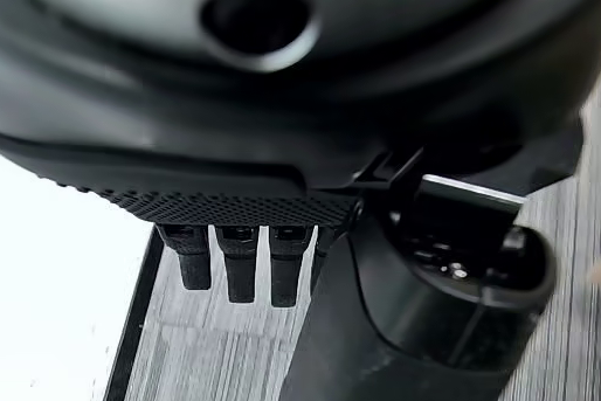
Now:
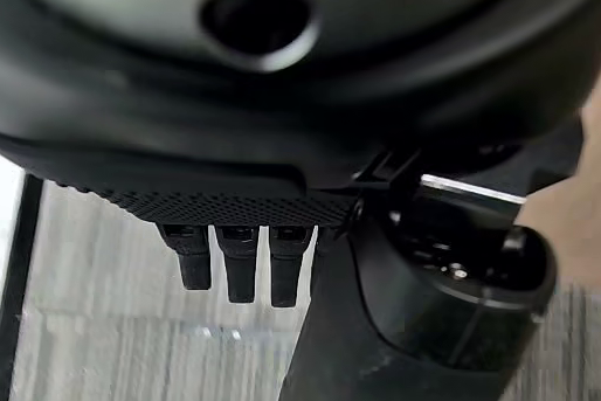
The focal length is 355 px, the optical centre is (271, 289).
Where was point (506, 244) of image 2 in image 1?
on the gripper
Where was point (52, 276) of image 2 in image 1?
[171, 292]
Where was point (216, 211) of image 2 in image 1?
on the gripper
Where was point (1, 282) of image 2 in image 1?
[131, 295]
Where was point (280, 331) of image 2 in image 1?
hidden
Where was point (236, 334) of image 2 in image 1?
hidden
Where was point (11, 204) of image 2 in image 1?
[145, 230]
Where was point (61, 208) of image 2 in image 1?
hidden
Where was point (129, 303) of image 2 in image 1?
[234, 320]
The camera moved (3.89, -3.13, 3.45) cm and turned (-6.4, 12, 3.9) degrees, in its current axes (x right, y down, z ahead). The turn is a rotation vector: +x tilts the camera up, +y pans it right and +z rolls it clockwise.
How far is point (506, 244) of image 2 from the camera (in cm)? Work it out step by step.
In image 1: it moves with the camera, so can't triangulate
Estimated depth ≈ 6.0 cm
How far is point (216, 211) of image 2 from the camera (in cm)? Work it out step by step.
In image 1: it moves with the camera, so can't triangulate
Estimated depth ≈ 8.4 cm
